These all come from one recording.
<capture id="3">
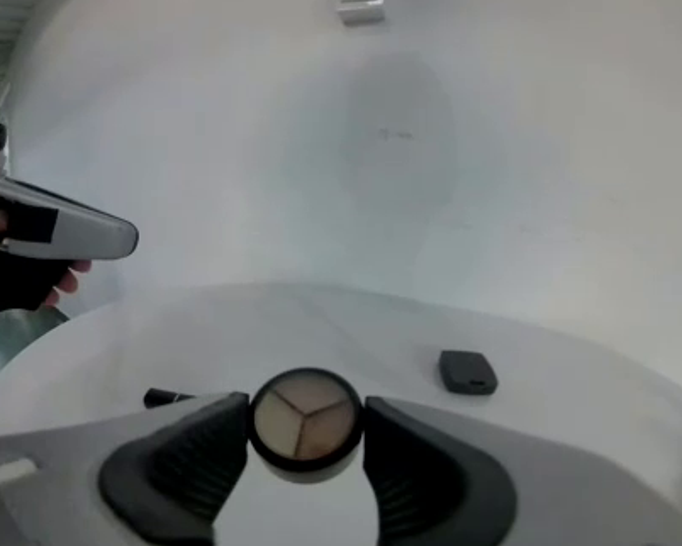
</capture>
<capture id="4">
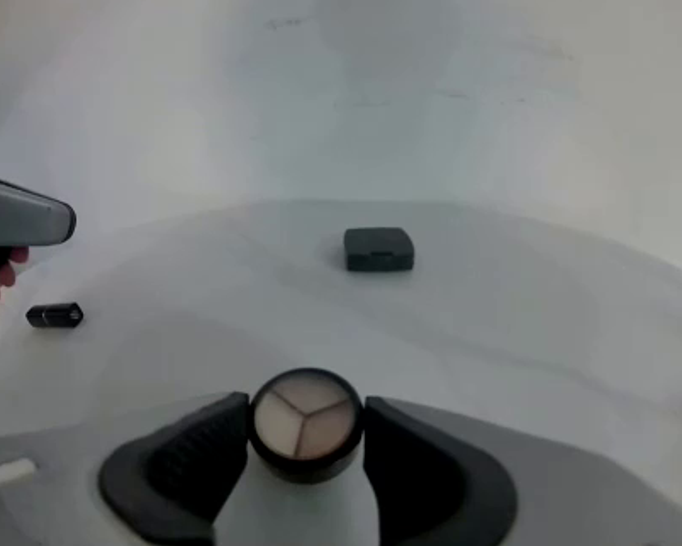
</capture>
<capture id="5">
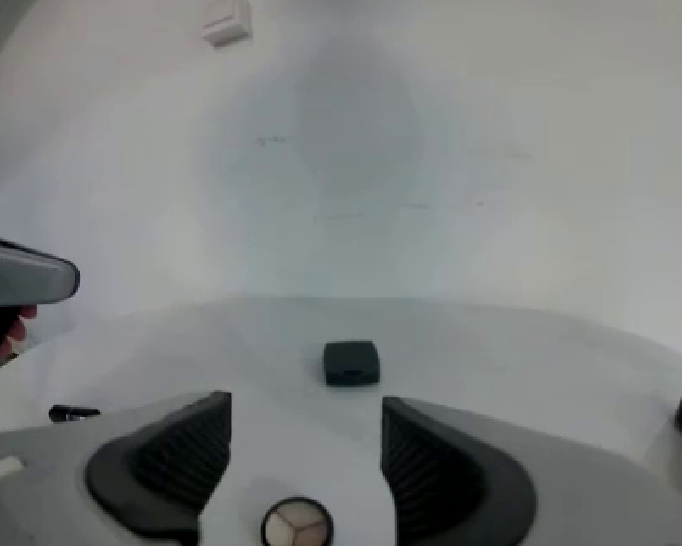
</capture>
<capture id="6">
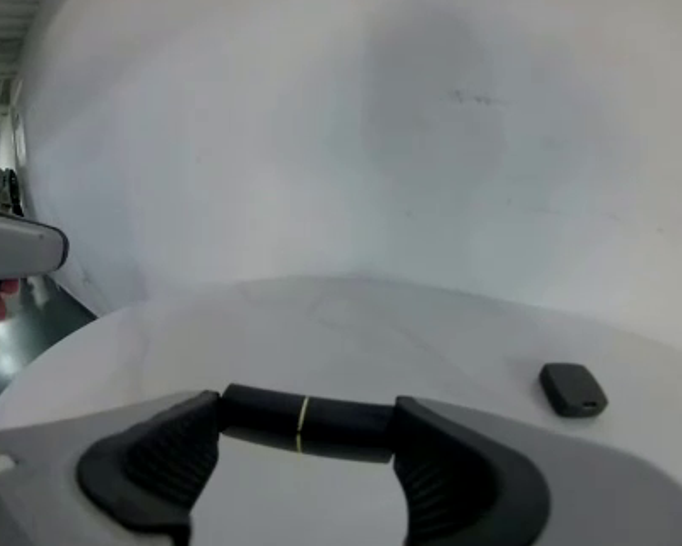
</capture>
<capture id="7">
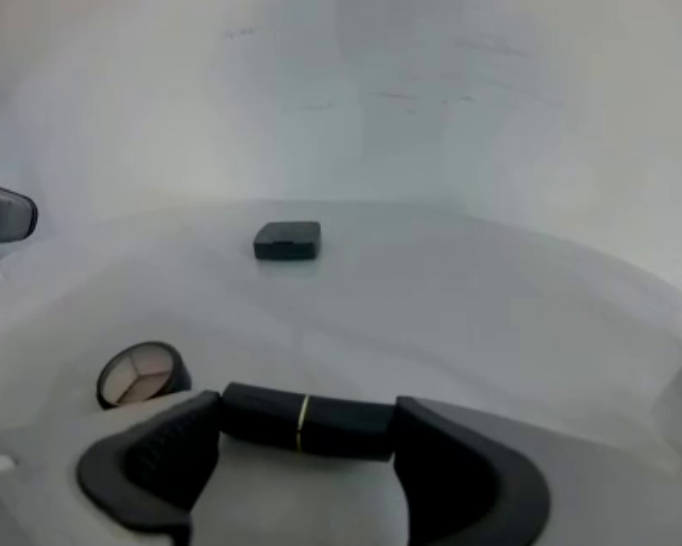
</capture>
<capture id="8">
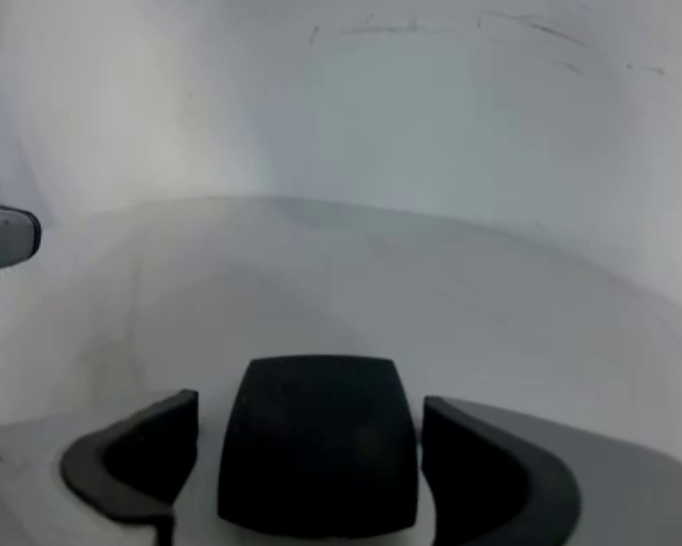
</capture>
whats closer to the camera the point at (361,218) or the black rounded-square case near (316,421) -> The black rounded-square case near (316,421)
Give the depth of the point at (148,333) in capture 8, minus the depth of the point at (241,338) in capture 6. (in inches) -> -6.5 inches
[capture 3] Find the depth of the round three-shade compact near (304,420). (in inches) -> Approx. 4.1 inches
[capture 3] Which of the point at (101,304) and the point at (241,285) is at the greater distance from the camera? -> The point at (101,304)
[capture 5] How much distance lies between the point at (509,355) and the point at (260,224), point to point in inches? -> Approx. 18.7 inches
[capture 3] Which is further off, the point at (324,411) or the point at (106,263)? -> The point at (106,263)
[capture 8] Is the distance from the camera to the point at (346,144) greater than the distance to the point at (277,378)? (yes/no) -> Yes
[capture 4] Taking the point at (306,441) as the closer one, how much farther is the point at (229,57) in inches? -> Approx. 10.1 inches
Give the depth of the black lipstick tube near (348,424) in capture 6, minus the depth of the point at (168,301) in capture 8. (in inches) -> -2.9 inches
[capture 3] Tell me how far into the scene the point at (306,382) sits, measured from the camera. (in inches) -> Approx. 4.5 inches
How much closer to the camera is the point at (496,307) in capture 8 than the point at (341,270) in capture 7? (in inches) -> 3.2 inches
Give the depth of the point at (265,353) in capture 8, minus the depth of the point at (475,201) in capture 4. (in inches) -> -11.2 inches
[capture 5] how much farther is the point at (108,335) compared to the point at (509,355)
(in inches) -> Approx. 2.0 inches
